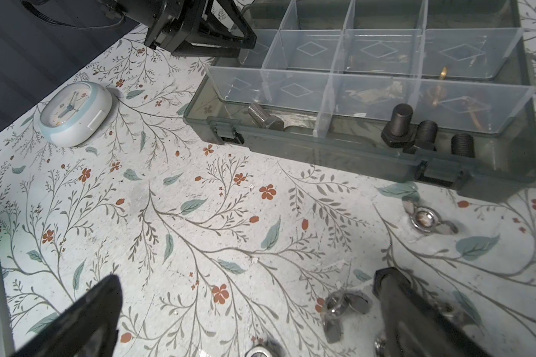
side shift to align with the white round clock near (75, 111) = left by 25.5 centimeters
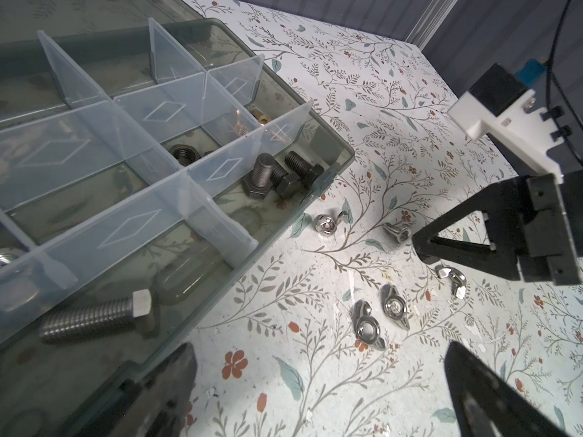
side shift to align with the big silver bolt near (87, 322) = left by 12.3 centimeters
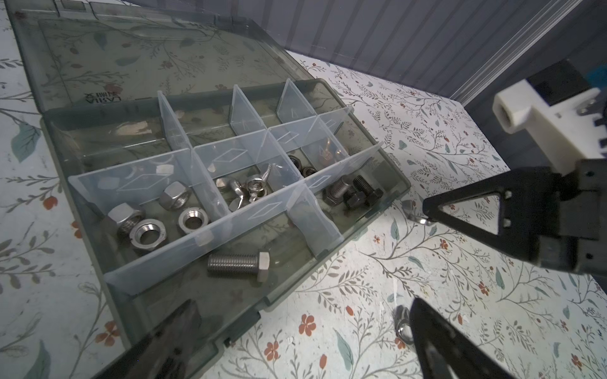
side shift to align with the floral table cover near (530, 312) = right by 33.5 centimeters
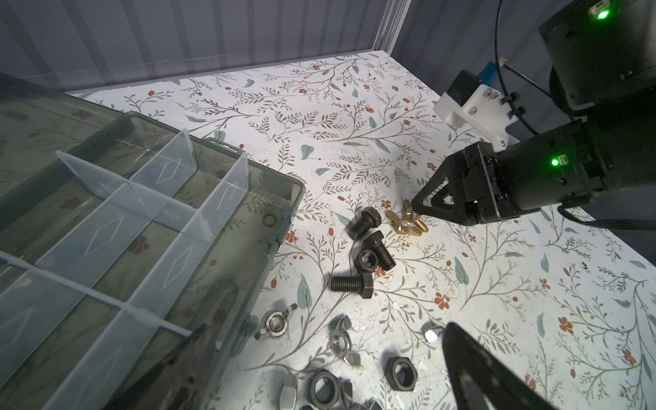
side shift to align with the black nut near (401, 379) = right by 6.5 centimeters
